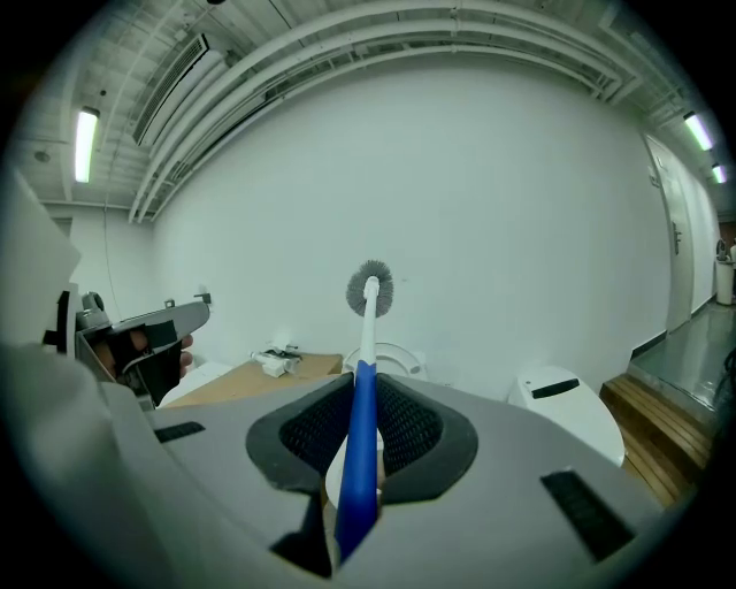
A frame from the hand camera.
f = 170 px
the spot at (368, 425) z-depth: 8.5 centimetres
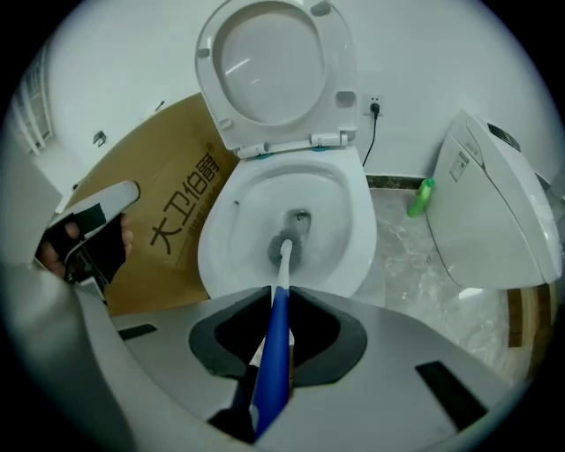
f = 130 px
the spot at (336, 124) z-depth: 24.5 centimetres
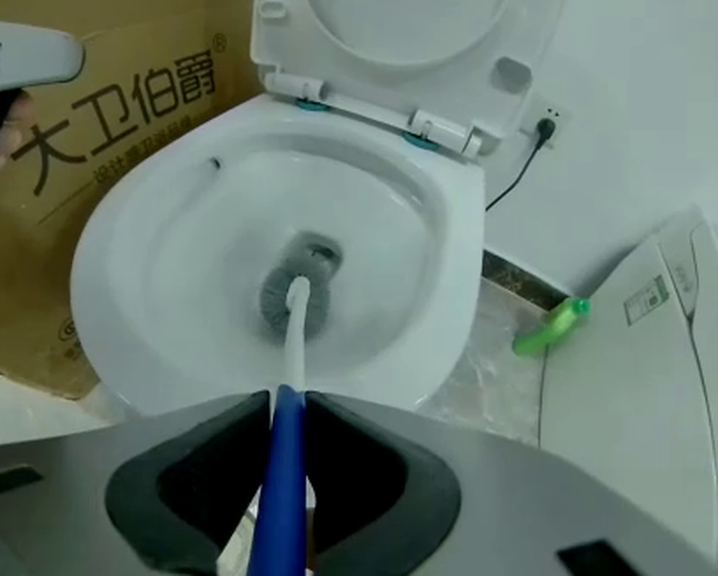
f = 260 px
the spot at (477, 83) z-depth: 24.2 centimetres
